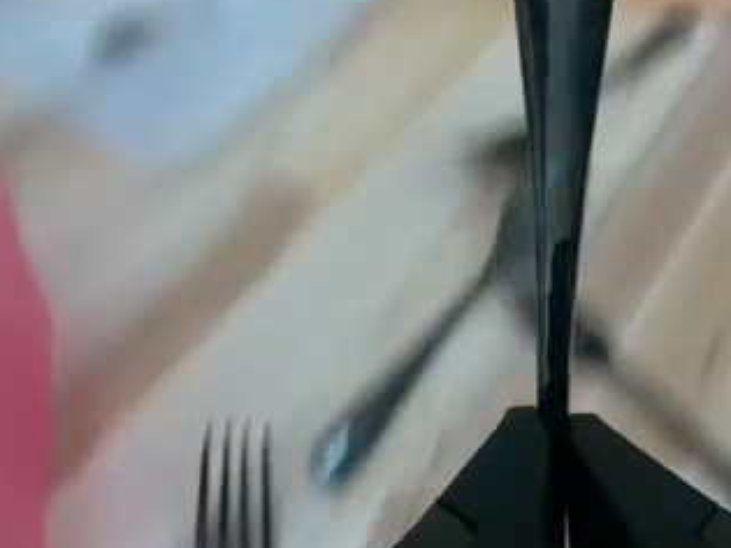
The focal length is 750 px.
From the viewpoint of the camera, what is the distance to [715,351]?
286 mm

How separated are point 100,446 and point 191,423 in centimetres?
3.0

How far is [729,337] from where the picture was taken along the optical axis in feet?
0.950

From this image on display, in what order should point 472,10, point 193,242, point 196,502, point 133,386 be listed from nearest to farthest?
point 196,502, point 133,386, point 193,242, point 472,10

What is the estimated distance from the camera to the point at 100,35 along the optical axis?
37.3 centimetres

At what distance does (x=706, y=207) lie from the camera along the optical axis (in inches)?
12.77

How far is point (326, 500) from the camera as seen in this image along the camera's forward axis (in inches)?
10.21

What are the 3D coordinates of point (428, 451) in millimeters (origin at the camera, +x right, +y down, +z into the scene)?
(23, 64, 267)

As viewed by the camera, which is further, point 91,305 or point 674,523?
point 91,305

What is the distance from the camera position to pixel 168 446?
27.1cm

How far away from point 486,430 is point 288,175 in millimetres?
140

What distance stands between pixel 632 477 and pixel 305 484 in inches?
7.78

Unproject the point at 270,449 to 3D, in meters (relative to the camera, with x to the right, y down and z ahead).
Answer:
(-0.032, 0.062, 0.270)

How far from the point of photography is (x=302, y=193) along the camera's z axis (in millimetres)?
329

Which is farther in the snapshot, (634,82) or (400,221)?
(634,82)

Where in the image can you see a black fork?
(562, 101)

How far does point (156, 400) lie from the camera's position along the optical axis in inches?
11.03
